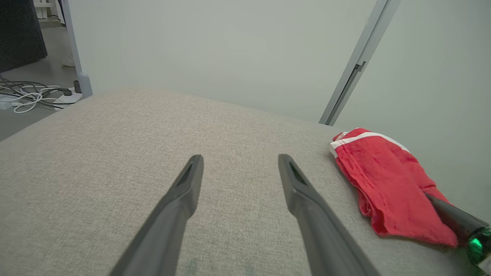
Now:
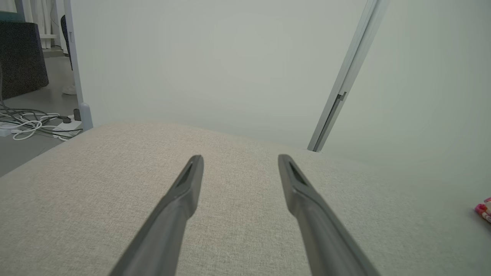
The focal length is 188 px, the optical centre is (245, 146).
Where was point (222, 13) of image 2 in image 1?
out of view
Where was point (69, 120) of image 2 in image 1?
[69, 92]
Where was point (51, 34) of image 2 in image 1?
[47, 3]
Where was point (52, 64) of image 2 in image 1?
[50, 35]
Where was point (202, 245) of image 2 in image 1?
[212, 221]
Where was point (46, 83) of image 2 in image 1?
[45, 55]
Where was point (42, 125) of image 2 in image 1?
[42, 97]
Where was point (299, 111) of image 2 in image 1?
[312, 83]
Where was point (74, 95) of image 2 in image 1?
[73, 67]
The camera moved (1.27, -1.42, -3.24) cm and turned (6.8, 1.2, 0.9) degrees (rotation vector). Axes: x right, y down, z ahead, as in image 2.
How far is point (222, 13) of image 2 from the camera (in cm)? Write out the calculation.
In image 1: out of view, so can't triangulate
Estimated depth: about 64.4 cm
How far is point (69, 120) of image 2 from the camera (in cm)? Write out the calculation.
In image 1: (69, 92)
Lens distortion: too large to triangulate
Estimated depth: about 106.5 cm
